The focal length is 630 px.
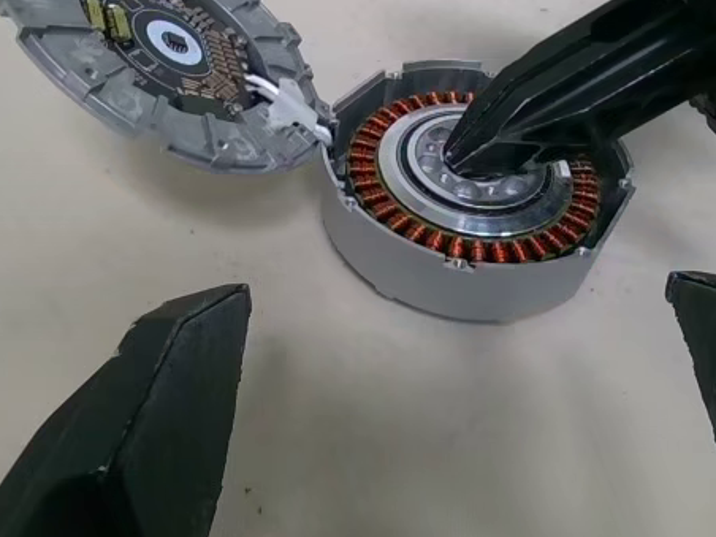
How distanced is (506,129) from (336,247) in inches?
2.18

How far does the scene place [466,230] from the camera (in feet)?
0.50

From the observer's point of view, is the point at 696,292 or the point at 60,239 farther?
the point at 60,239

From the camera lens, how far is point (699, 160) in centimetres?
21.2

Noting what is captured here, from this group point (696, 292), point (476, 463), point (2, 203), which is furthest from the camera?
point (2, 203)

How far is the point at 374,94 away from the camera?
0.18m

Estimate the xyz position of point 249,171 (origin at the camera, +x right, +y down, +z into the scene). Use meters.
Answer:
(-0.023, -0.021, 0.136)

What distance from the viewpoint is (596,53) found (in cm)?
14.8

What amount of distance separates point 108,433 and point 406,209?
10.2 cm

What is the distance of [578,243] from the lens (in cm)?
15.6

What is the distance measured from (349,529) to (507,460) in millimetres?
38

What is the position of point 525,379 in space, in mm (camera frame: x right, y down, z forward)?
(41, 27, 154)

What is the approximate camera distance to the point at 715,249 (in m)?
0.19

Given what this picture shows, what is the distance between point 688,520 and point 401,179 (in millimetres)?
102

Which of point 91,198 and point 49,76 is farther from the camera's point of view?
point 91,198

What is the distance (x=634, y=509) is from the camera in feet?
0.45

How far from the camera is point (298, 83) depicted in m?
0.16

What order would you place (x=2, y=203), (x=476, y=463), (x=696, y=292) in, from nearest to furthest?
(x=696, y=292)
(x=476, y=463)
(x=2, y=203)

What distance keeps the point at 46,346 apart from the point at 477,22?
20.4 centimetres

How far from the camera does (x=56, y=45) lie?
0.12 meters

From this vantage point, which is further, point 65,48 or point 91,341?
point 91,341

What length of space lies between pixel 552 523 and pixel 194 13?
0.485 feet

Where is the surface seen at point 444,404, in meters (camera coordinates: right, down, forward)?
(0.020, 0.032, 0.147)
